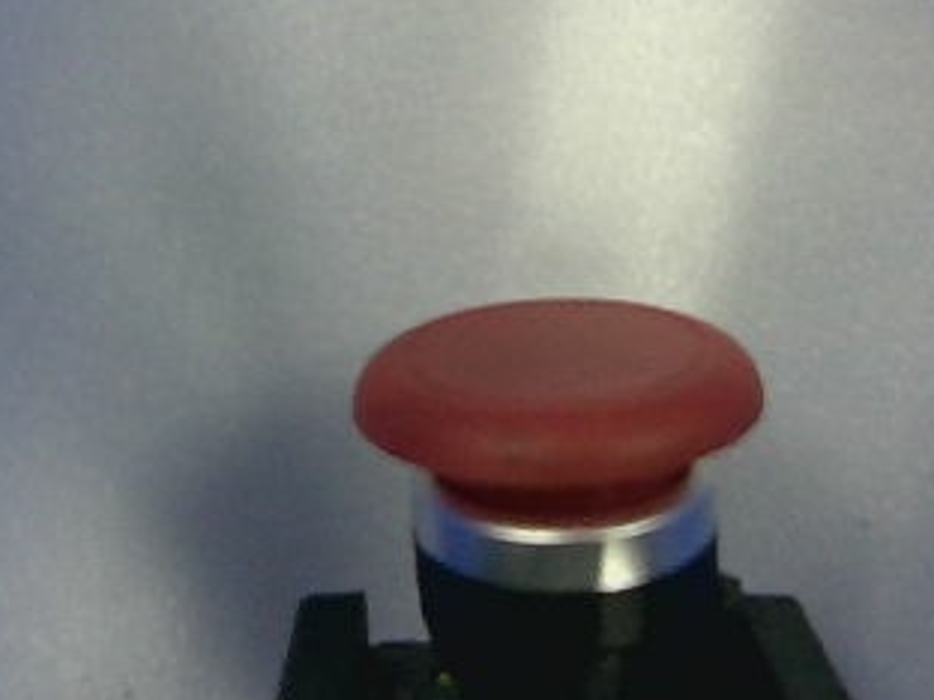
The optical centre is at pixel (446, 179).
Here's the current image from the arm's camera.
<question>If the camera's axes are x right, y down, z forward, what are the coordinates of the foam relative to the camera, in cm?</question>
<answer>(-1.3, -1.7, 15.9)</answer>
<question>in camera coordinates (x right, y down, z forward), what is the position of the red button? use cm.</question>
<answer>(1.0, 2.1, 12.8)</answer>
